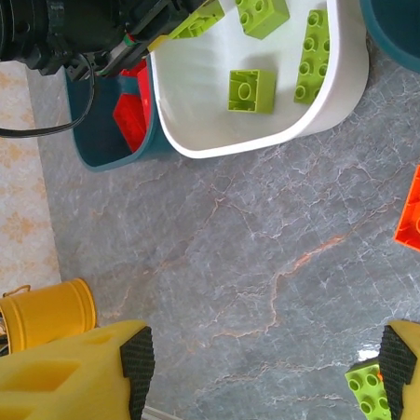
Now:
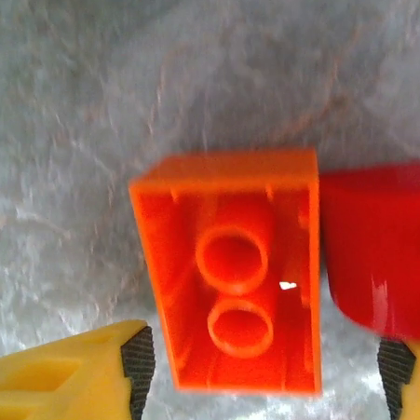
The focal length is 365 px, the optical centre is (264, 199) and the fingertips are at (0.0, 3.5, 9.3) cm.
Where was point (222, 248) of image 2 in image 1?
out of view
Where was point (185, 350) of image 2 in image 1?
[403, 228]
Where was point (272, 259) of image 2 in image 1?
out of view
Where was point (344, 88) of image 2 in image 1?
out of view
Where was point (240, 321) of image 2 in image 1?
out of view
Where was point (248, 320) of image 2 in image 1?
out of view
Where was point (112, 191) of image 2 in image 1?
[398, 169]
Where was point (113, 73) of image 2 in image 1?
out of view
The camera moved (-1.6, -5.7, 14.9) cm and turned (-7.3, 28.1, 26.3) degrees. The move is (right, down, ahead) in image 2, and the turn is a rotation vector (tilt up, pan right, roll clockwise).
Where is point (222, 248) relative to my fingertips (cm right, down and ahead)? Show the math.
In image 1: out of view, so can't triangulate
Depth ≈ 6.9 cm
Right of the camera = (x − centre x) × depth ÷ focal length = (222 − 264) × 6.9 ÷ 365 = -0.8 cm
Down from the camera = (y − centre y) × depth ÷ focal length = (248 − 199) × 6.9 ÷ 365 = 0.9 cm
From the fingertips = (right, down, depth) − fingertips = (-0.8, 0.9, 6.9) − (0.0, 3.5, 9.3) = (-0.8, -2.6, -2.4) cm
Between the fingers? no
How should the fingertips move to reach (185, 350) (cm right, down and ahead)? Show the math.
In image 1: (403, 228)
Lens distortion: small
Corrected for the turn = (403, 228) rotated by (7.3, -28.1, -26.3) degrees = (212, 160)
Disparity in y = 160 − 350 = -190 px
Pixels from centre = 160 − 199 = -39 px
Depth = (focal length × move down − pixels from centre × move ahead) ÷ disparity = (365 × (-5.7) − (-39) × 14.9) ÷ (-190) = (-2080.5 − (-581.1)) ÷ (-190) = -1499.4 ÷ (-190) = 7.9 cm
Right of the camera = (x − centre x) × depth ÷ focal length = (185 − 264) × 7.9 ÷ 365 = -1.7 cm
Down from the camera = (y − centre y) × depth ÷ focal length = (350 − 199) × 7.9 ÷ 365 = 3.3 cm
From the fingertips = (right, down, depth) − fingertips = (-1.7, 3.3, 7.9) − (0.0, 3.5, 9.3) = (-1.7, -0.2, -1.4) cm
Between the fingers? yes
